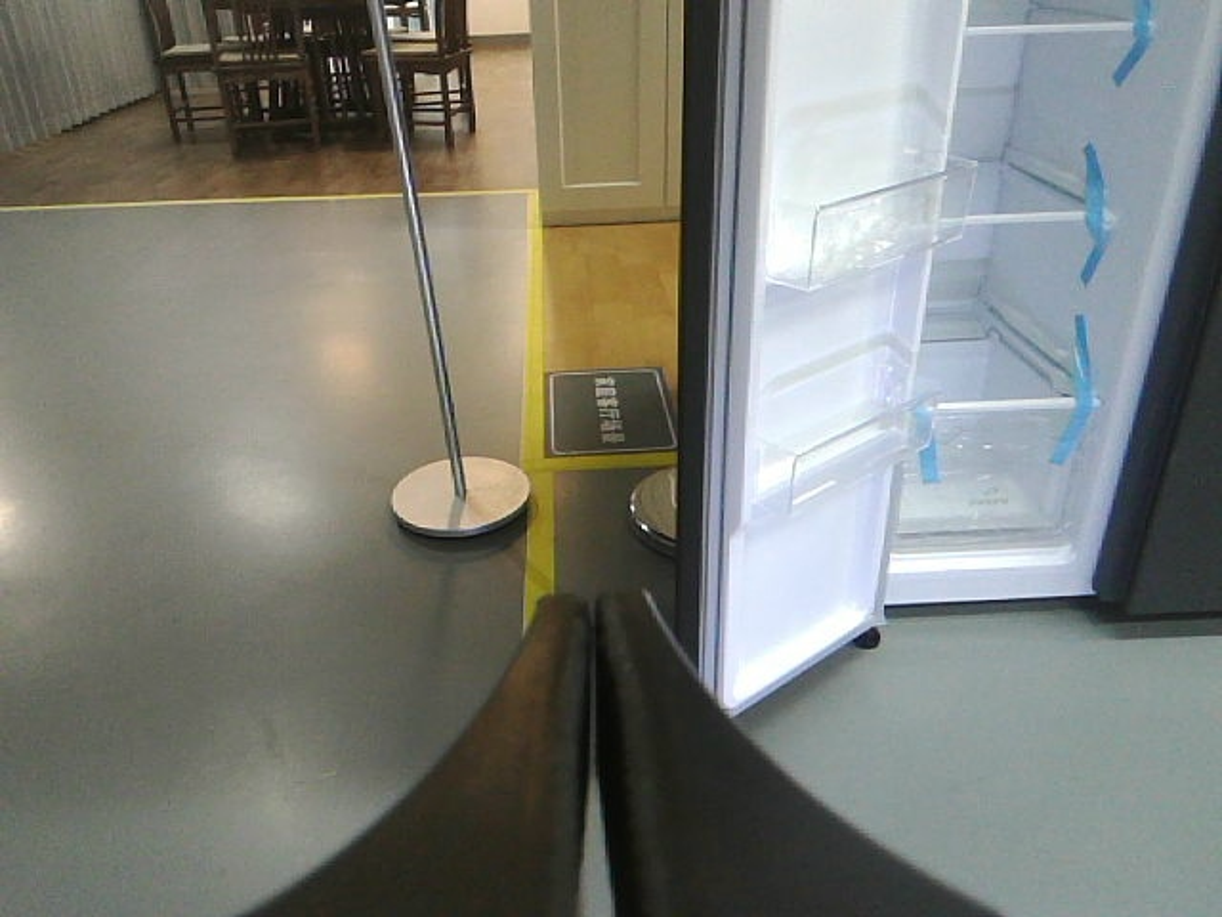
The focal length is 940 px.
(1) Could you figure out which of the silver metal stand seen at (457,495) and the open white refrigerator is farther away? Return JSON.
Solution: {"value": "silver metal stand"}
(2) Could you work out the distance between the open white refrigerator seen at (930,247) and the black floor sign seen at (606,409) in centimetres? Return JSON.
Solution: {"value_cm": 120.7}
